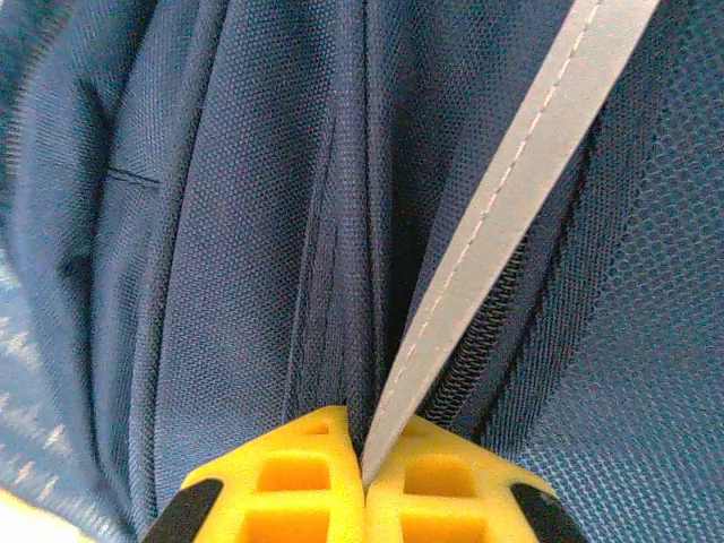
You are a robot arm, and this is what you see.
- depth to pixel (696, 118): 7.5 cm.
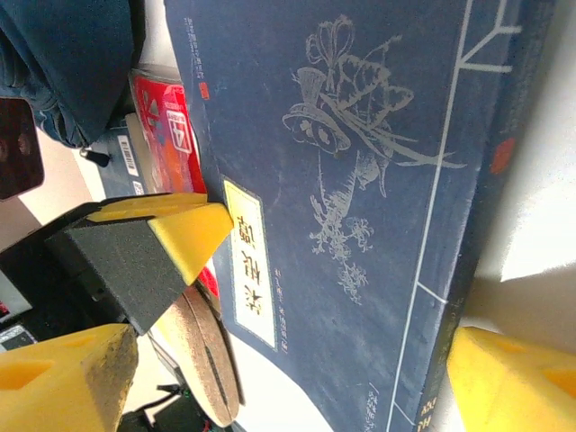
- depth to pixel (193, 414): 48.2 cm.
